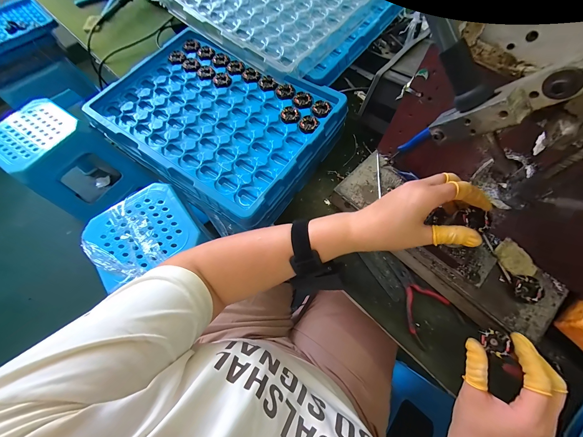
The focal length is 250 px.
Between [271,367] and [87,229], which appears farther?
[87,229]

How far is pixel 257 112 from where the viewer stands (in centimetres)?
42.1

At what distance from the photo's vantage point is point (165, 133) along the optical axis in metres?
0.409

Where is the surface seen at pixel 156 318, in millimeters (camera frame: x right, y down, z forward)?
(-120, 89, 219)

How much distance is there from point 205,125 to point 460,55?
354 millimetres

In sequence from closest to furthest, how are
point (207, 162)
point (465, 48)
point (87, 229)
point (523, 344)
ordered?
1. point (465, 48)
2. point (523, 344)
3. point (207, 162)
4. point (87, 229)

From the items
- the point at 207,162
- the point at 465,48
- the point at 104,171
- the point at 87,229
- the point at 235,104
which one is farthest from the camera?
the point at 104,171

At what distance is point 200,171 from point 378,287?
31.7 centimetres

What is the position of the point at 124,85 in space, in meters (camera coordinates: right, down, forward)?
(-0.302, -0.241, 0.448)

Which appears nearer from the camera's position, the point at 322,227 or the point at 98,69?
the point at 322,227

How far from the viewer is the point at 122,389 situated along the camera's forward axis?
0.173 metres

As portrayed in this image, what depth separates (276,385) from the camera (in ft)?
0.817

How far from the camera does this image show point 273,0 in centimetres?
47.4

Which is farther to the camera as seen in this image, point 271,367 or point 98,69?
point 98,69

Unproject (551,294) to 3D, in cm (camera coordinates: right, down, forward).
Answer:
(31.3, 9.1, 29.6)

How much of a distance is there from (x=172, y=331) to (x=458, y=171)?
0.371 metres

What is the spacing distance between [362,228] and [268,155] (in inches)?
7.67

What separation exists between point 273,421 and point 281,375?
47 mm

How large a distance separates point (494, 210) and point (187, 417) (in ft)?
1.271

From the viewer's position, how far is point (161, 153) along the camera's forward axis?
40.1cm

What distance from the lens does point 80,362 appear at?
0.168 m

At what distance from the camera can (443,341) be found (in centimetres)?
32.3

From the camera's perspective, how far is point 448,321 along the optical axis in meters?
0.334
